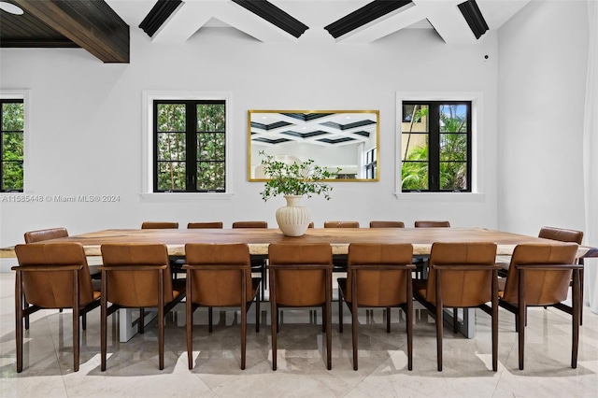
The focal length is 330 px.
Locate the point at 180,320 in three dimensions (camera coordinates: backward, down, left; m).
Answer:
(-2.90, 1.08, 1.04)

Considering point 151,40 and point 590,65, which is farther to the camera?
point 151,40

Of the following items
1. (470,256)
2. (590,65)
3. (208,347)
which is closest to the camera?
(470,256)

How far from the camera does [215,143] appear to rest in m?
4.75

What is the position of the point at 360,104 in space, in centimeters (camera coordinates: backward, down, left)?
(-462, -133, -86)

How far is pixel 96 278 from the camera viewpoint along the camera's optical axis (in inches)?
104

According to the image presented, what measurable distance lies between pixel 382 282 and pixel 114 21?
4396mm

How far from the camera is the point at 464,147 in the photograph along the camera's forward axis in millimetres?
4805

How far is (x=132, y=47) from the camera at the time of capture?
4.51m

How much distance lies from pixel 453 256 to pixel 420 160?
3.05 meters

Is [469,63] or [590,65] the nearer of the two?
[590,65]

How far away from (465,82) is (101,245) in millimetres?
4784

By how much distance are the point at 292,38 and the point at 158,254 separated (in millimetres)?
3566

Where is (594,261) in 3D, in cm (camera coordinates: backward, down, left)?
(-306, 58, -275)

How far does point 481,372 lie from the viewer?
6.62ft

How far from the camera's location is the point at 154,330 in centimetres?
272

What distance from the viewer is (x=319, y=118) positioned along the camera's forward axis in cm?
461

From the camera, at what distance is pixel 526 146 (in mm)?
4016

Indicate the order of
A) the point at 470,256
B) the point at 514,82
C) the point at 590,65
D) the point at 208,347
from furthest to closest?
the point at 514,82
the point at 590,65
the point at 208,347
the point at 470,256

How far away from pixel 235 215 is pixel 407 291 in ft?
10.0

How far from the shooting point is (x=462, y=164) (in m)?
4.80

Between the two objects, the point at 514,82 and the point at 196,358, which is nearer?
the point at 196,358

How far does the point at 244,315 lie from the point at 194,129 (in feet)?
11.2
